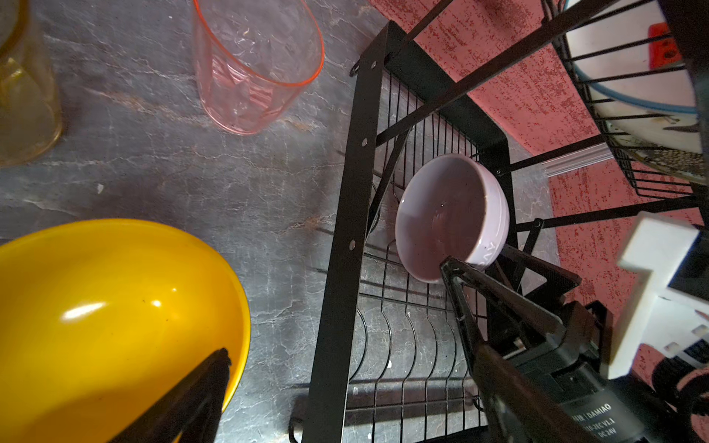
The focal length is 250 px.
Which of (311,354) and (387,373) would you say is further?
(387,373)

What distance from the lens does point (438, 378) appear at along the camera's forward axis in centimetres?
31.4

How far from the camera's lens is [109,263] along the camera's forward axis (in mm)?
129

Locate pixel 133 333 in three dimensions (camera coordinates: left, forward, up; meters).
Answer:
(0.134, 0.153, -0.065)

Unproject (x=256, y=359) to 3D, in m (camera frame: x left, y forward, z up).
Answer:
(0.077, 0.201, -0.105)

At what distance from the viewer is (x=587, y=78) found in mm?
179

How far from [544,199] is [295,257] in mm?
731

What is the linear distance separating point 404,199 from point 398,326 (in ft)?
0.458

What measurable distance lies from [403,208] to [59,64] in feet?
0.964

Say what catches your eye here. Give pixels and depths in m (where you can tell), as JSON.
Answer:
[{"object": "yellow bowl", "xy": [107, 318], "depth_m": 0.147}, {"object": "lilac bowl", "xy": [445, 219]}]

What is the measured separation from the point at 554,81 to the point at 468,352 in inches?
23.08

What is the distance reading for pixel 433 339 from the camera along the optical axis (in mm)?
322

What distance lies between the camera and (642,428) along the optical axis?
0.145 meters

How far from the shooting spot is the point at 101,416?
0.134m

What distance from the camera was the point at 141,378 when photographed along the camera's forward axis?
0.149 metres

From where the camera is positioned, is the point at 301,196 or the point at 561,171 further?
the point at 561,171

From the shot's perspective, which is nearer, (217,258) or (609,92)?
(217,258)

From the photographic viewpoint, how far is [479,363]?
9.1cm
